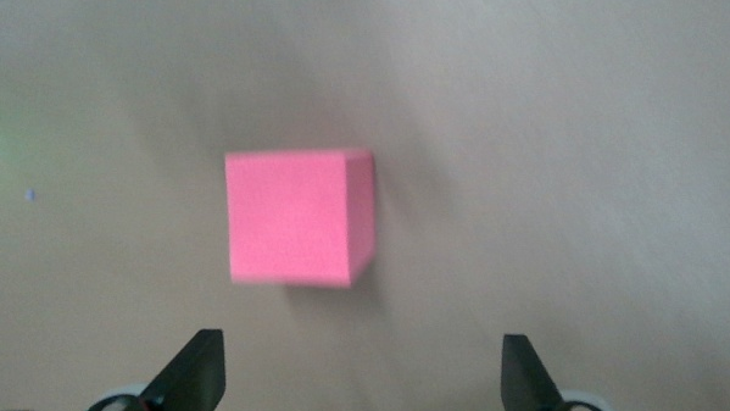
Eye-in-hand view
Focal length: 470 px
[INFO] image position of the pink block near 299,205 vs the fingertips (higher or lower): Higher
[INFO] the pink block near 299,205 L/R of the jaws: Left
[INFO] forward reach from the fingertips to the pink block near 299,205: 6 cm
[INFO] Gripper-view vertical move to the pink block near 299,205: Up
